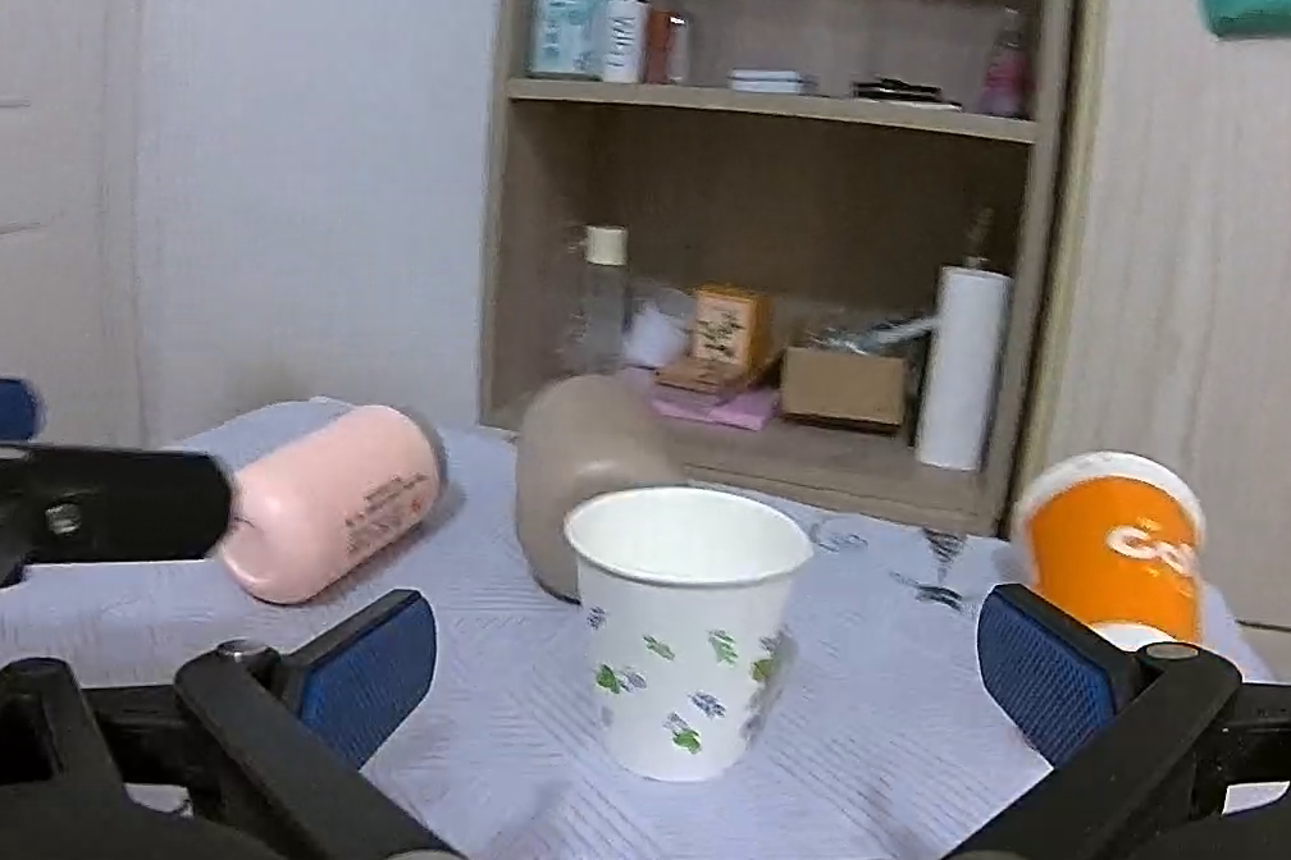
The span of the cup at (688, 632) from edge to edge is 6.3 centimetres.
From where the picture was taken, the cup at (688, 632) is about 27.7 centimetres away.
